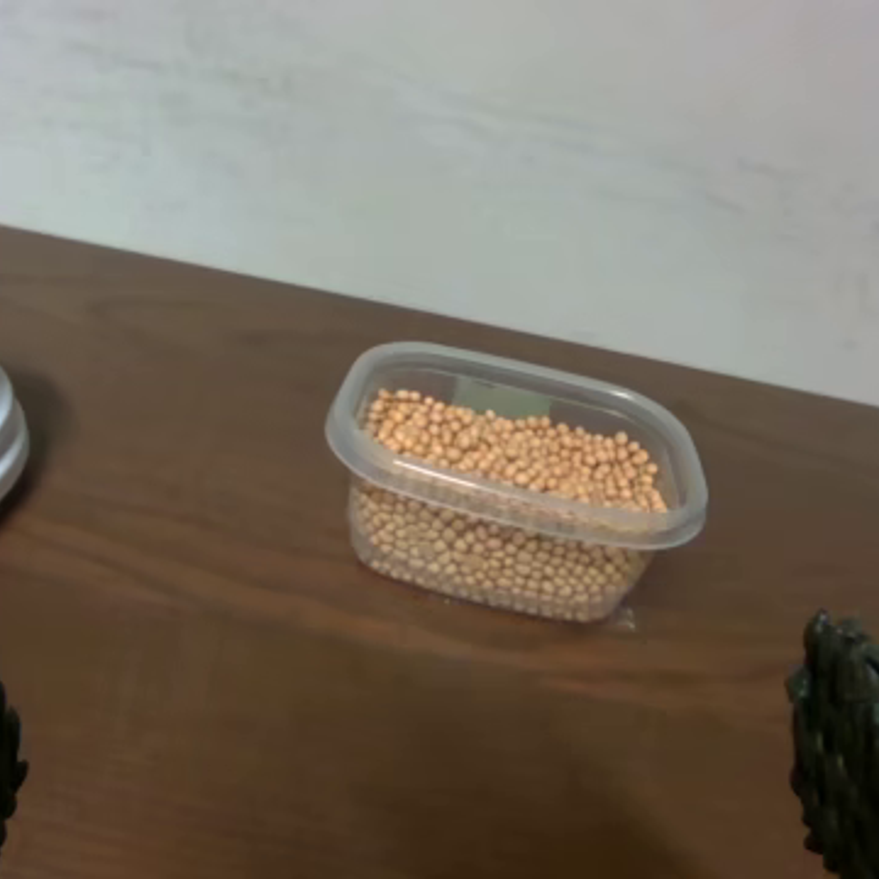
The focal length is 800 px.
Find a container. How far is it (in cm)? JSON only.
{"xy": [499, 545], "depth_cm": 31.6}
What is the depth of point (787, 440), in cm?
53.0
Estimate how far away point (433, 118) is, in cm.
54.2
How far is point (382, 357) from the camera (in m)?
0.375
